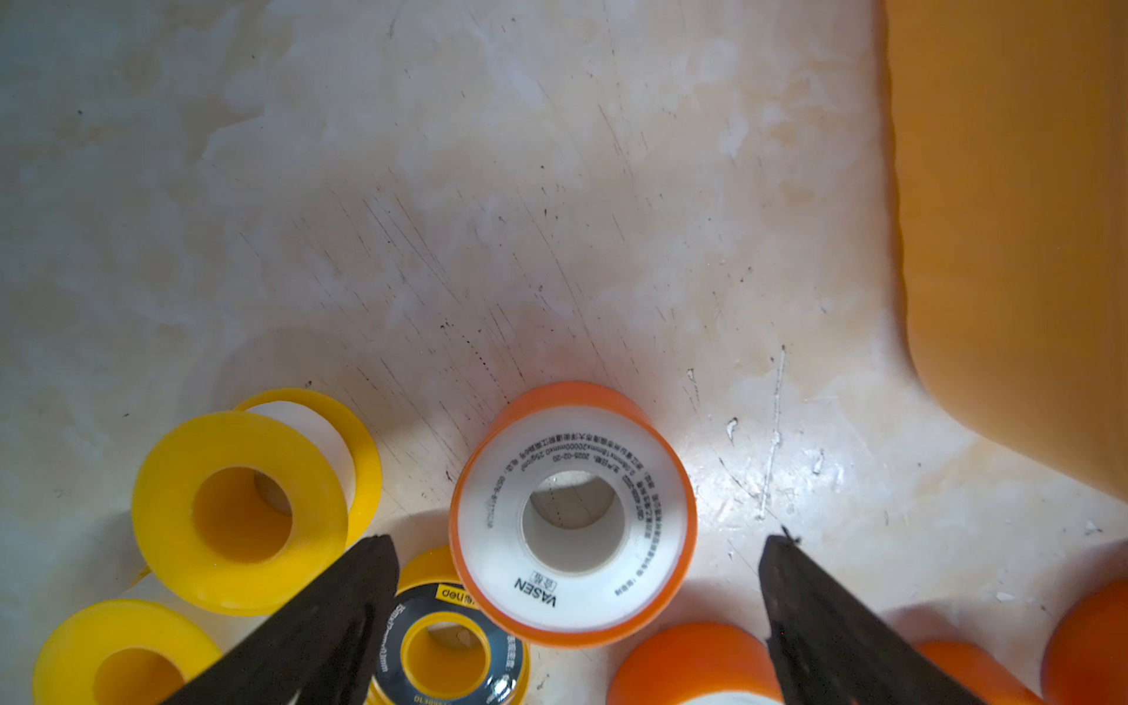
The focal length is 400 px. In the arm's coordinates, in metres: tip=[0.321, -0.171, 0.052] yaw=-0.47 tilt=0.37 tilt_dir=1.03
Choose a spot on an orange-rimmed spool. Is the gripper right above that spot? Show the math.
Orange-rimmed spool: pixel (570, 588)
Going straight down, the gripper lands at: (564, 484)
Offset right in the picture ≈ 0.001 m
Offset up in the picture ≈ -0.020 m
Picture right, in the arm's axes = (cos(yaw), sin(yaw)) = (cos(-0.47), sin(-0.47)) = (0.892, -0.453)
Picture up, in the arm's axes = (-sin(yaw), cos(yaw)) = (0.453, 0.892)
Move = offset right * picture right + offset up * picture up = 0.001 * (0.892, -0.453) + (-0.020) * (0.453, 0.892) = (-0.008, -0.018) m
Target = tip + move = (0.321, -0.171) + (-0.008, -0.018) = (0.313, -0.189) m
Distance to move = sqrt((-0.008)^2 + (-0.018)^2) = 0.01970 m
Lined up (within 0.02 m)? 0.01970 < 0.02, so yes
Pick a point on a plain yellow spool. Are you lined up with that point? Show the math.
Plain yellow spool: pixel (232, 554)
Going straight down, the gripper lands at: (564, 484)
Offset right in the picture ≈ -0.095 m
Offset up in the picture ≈ -0.008 m
Picture right, in the arm's axes = (cos(yaw), sin(yaw)) = (cos(-0.47), sin(-0.47)) = (0.892, -0.453)
Picture up, in the arm's axes = (-sin(yaw), cos(yaw)) = (0.453, 0.892)
Move = offset right * picture right + offset up * picture up = -0.095 * (0.892, -0.453) + (-0.008) * (0.453, 0.892) = (-0.088, 0.036) m
Target = tip + move = (0.321, -0.171) + (-0.088, 0.036) = (0.233, -0.135) m
Distance to move = sqrt((-0.088)^2 + 0.036^2) = 0.095 m
Lined up (within 0.02 m)? 0.095 >= 0.02, so no
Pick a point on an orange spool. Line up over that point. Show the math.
Orange spool: pixel (702, 662)
Going straight down, the gripper lands at: (564, 484)
Offset right in the picture ≈ 0.045 m
Offset up in the picture ≈ -0.051 m
Picture right, in the arm's axes = (cos(yaw), sin(yaw)) = (cos(-0.47), sin(-0.47)) = (0.892, -0.453)
Picture up, in the arm's axes = (-sin(yaw), cos(yaw)) = (0.453, 0.892)
Move = offset right * picture right + offset up * picture up = 0.045 * (0.892, -0.453) + (-0.051) * (0.453, 0.892) = (0.017, -0.066) m
Target = tip + move = (0.321, -0.171) + (0.017, -0.066) = (0.338, -0.237) m
Distance to move = sqrt(0.017^2 + (-0.066)^2) = 0.068 m
Already lined up (within 0.02 m)? 0.068 >= 0.02, so no
